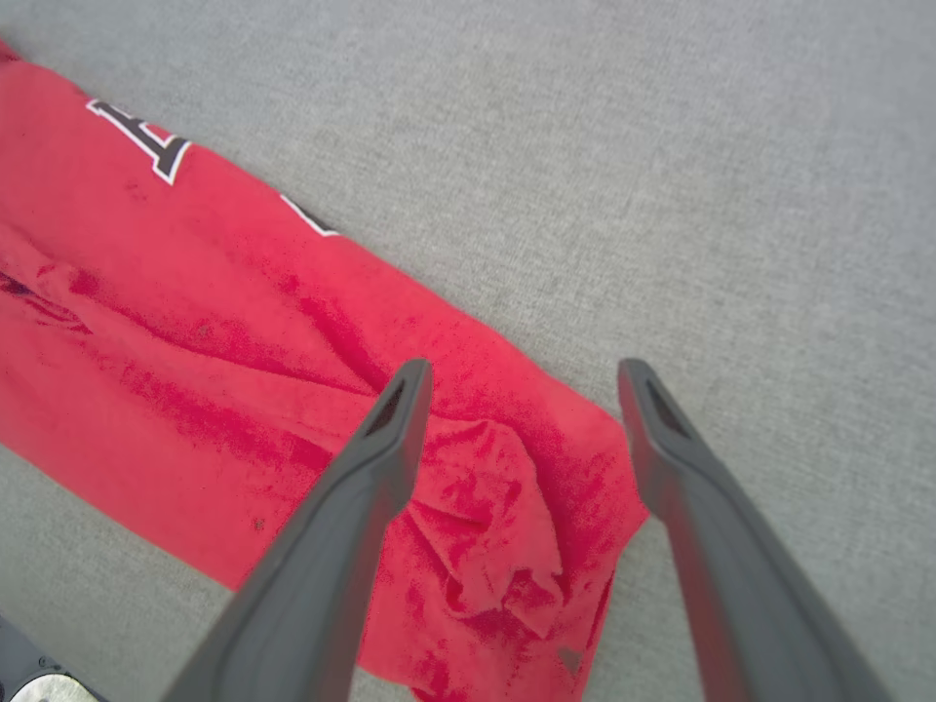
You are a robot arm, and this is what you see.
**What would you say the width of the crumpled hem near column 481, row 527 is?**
4.0 cm

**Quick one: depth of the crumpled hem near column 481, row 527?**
15.2 cm

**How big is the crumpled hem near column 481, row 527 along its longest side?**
6.3 cm

